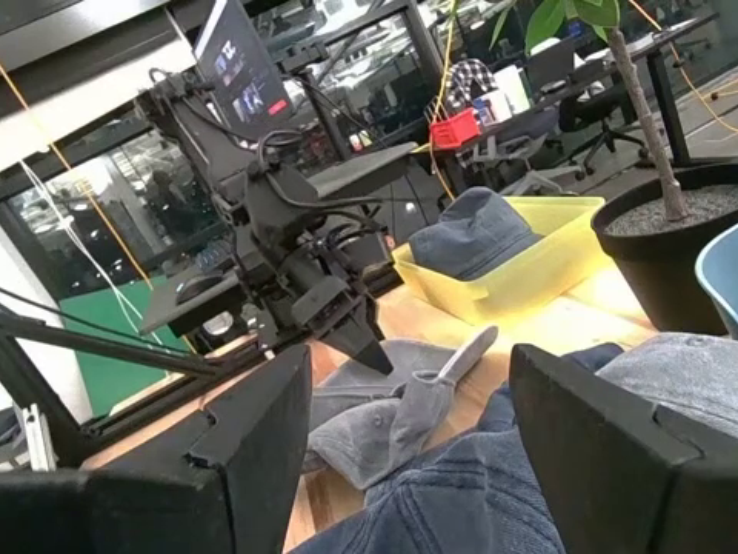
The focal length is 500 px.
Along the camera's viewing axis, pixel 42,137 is 337.3 cm out.
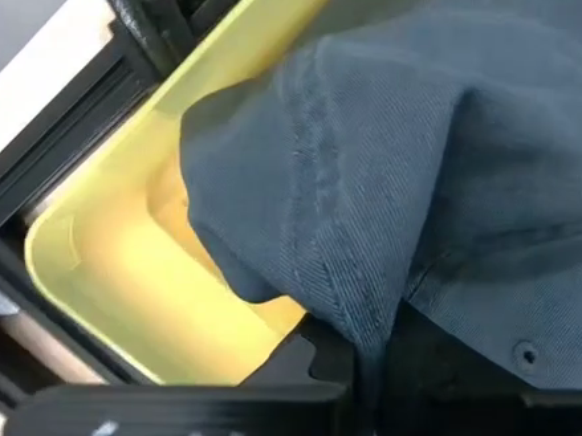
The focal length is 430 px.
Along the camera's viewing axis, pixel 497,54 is 11.1 cm out.
